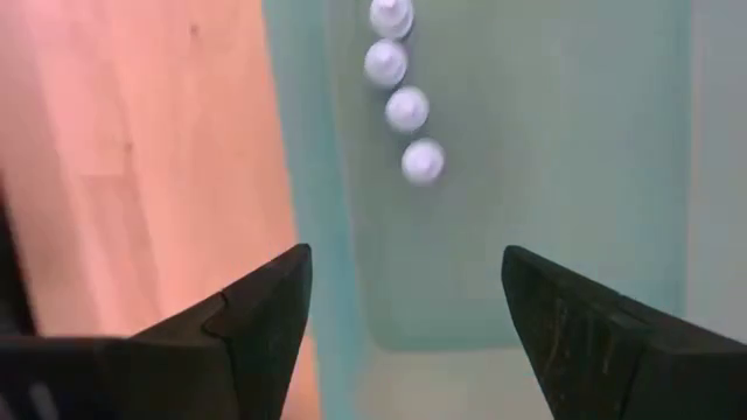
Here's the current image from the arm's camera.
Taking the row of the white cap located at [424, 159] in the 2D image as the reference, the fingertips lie below it.
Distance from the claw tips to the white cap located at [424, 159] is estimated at 6.4 centimetres.
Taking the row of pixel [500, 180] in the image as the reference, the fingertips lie below it.
